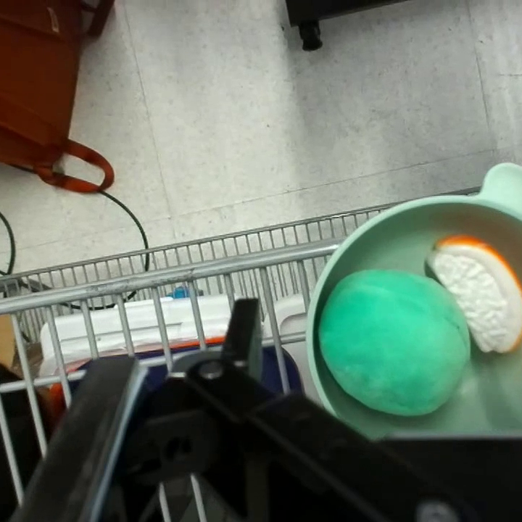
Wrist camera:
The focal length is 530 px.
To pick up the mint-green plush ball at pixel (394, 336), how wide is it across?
My estimate is 2.5 inches.
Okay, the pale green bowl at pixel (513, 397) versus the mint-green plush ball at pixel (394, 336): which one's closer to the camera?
Pretty sure it's the mint-green plush ball.
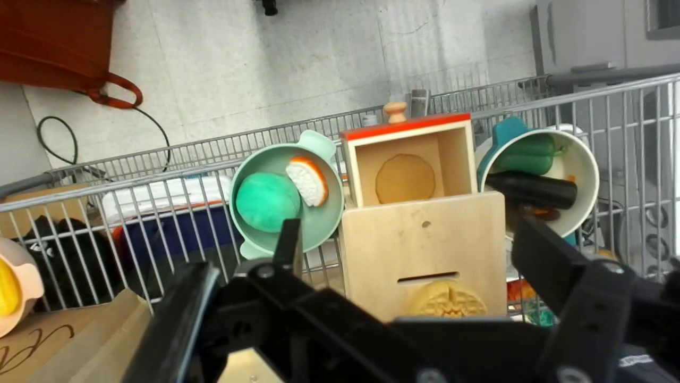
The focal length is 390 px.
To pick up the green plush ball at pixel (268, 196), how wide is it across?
My estimate is 2.6 inches.
